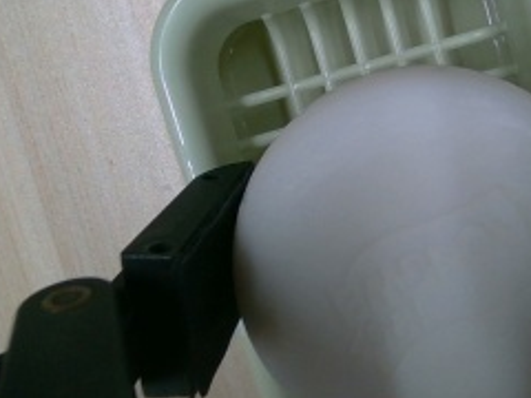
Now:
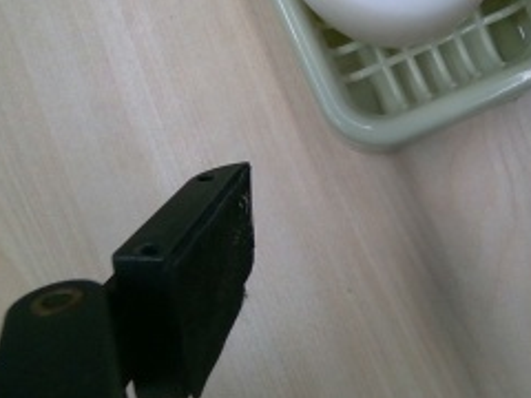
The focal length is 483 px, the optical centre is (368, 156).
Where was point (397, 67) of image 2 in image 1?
hidden
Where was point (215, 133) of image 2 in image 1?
hidden
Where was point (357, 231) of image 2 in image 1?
out of view
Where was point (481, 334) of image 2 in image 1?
out of view
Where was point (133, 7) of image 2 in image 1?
[53, 188]
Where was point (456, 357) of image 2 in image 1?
out of view
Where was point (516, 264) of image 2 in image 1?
out of view
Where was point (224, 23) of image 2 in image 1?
hidden
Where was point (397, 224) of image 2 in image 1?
out of view
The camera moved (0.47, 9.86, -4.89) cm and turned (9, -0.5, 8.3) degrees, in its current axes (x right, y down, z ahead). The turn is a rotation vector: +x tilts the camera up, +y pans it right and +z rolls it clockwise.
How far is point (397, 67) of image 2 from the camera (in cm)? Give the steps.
Same point in image 1: hidden, so can't triangulate
Estimated depth ≈ 16.4 cm
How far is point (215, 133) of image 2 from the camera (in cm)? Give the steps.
Same point in image 1: hidden, so can't triangulate
Estimated depth ≈ 17.9 cm
